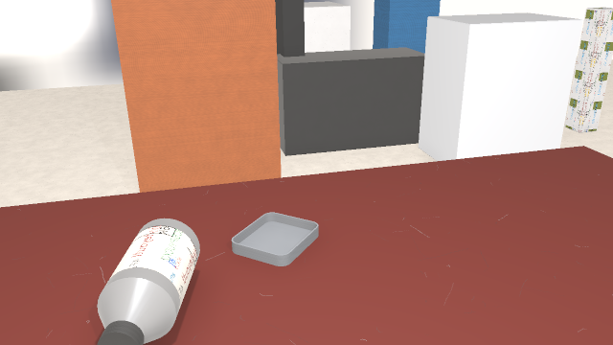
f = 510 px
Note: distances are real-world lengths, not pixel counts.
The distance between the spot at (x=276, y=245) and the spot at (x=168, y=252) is 6in.
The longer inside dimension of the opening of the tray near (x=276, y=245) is 3in.
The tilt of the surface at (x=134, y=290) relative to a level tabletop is 34 deg.
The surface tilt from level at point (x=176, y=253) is 46 deg.
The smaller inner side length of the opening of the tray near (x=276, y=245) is 3in.
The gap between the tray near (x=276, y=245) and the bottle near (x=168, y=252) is 2in.
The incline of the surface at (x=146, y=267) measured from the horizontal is 13 deg.
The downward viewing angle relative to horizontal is 22 deg.
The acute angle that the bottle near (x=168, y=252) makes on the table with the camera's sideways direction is 90 deg.
